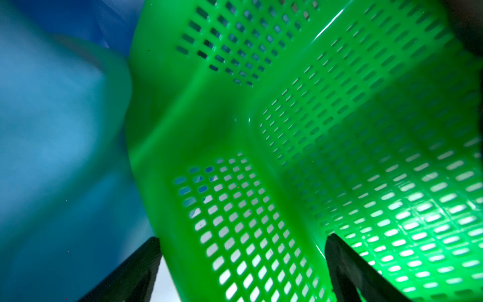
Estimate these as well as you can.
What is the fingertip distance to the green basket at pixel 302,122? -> 10.6 centimetres
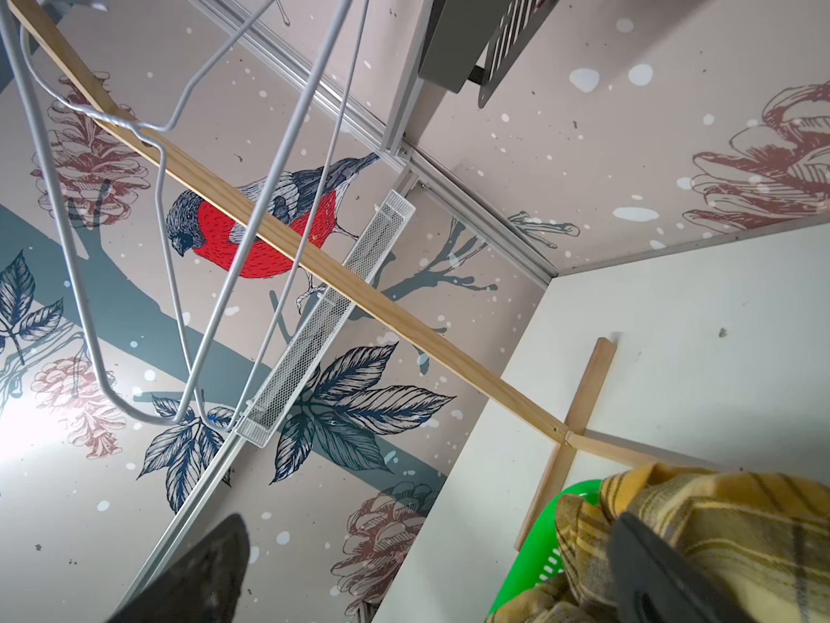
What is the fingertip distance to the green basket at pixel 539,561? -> 26.5 centimetres
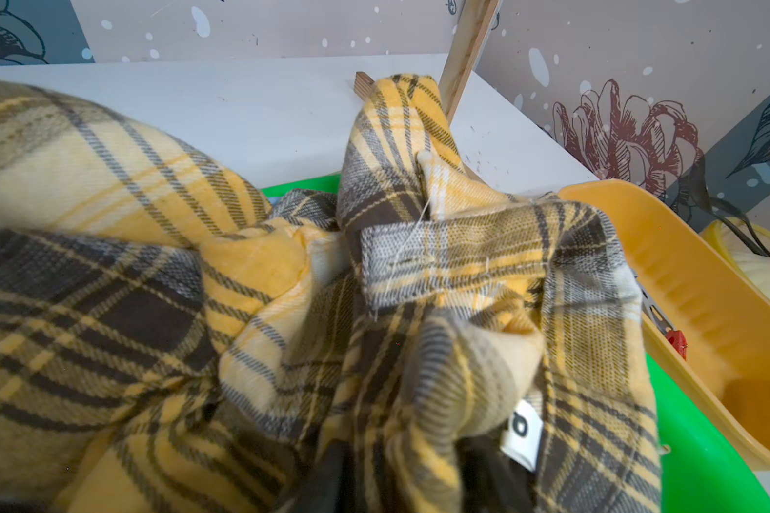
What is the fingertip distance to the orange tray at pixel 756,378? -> 38.4 centimetres
